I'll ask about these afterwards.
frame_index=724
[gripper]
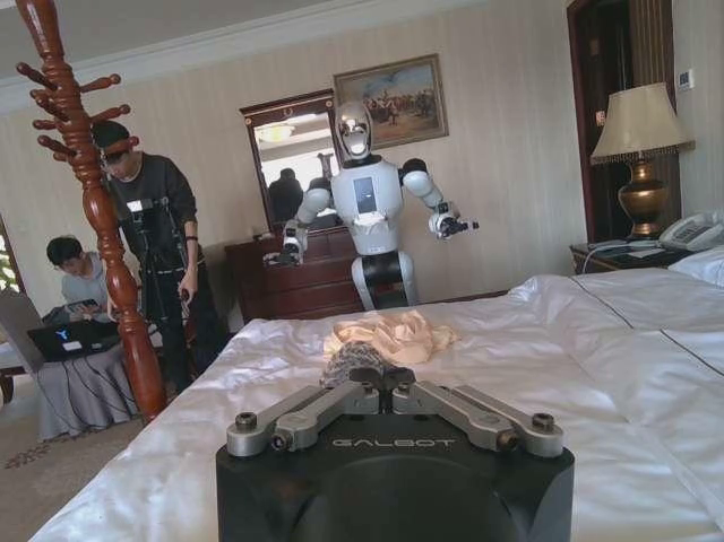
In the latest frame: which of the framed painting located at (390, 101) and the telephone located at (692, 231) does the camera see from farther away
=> The framed painting.
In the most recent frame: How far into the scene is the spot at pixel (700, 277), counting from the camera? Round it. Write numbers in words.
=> Five feet.
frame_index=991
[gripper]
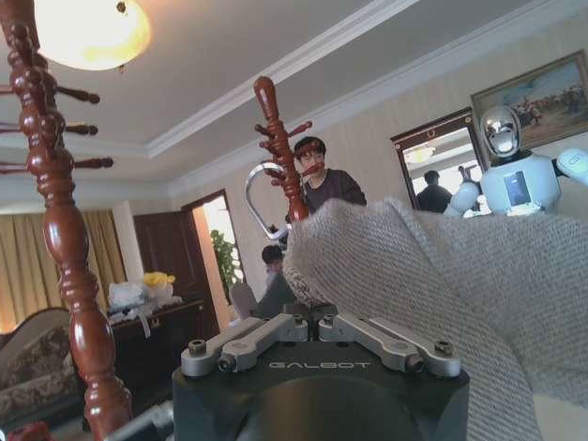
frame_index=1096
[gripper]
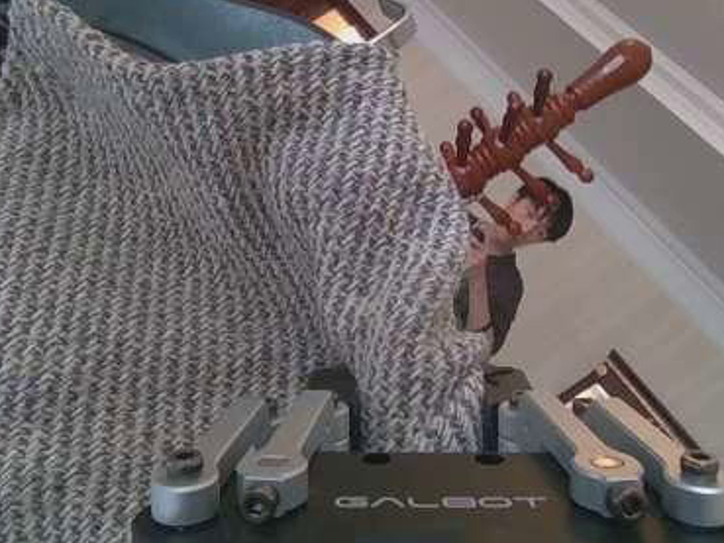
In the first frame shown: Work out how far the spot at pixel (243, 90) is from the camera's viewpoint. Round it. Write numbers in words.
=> Twelve feet.
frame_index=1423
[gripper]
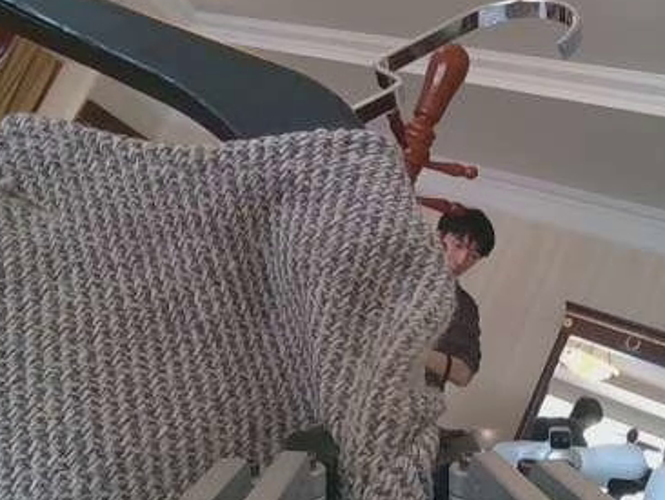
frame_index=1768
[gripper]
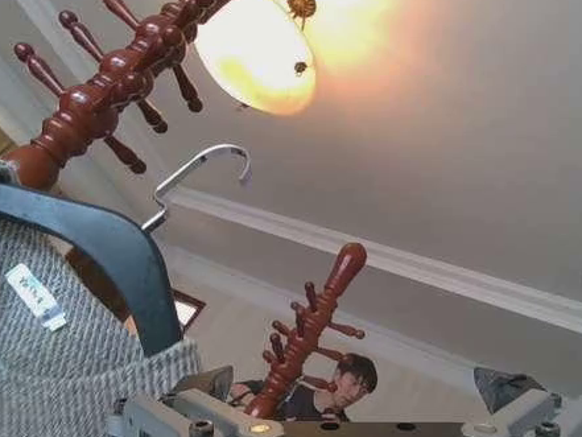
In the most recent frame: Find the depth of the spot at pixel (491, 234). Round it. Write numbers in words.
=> Nine feet.
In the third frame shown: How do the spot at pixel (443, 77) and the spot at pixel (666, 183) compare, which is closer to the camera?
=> The spot at pixel (666, 183).
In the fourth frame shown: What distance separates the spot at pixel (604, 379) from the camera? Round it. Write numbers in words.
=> Eleven feet.
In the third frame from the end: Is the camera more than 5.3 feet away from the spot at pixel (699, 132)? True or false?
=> True.
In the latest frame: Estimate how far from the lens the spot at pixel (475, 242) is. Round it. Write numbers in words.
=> Nine feet.
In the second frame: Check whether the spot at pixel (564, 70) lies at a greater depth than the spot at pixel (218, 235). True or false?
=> False.
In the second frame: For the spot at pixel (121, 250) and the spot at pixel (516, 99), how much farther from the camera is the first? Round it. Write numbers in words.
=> Six feet.
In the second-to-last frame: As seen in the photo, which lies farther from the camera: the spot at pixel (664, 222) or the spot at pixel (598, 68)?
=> The spot at pixel (664, 222).
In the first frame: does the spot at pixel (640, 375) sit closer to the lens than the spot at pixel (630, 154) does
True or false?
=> True.
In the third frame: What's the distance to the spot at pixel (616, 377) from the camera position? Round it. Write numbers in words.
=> Twelve feet.
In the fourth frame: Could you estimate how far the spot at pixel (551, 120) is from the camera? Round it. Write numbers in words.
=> Eleven feet.
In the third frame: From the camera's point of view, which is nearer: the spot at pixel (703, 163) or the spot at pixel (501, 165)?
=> The spot at pixel (501, 165).
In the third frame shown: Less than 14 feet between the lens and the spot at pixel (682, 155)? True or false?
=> True.
